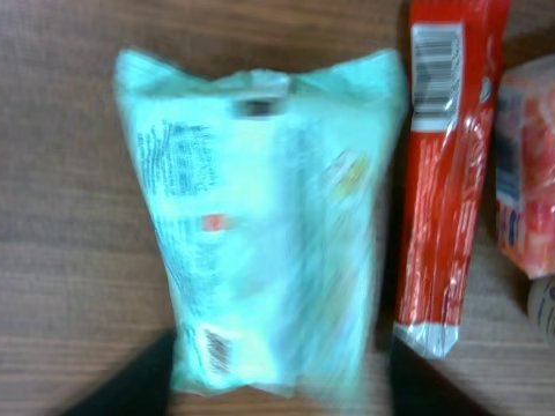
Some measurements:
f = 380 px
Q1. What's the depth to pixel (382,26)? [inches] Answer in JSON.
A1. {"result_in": 4.7}

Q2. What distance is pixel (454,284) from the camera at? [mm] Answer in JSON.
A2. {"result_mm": 151}

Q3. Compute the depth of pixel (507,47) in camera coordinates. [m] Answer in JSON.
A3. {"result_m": 0.127}

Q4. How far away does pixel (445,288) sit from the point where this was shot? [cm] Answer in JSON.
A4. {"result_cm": 15.1}

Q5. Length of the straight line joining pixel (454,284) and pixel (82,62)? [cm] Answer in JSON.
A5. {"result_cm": 15.7}

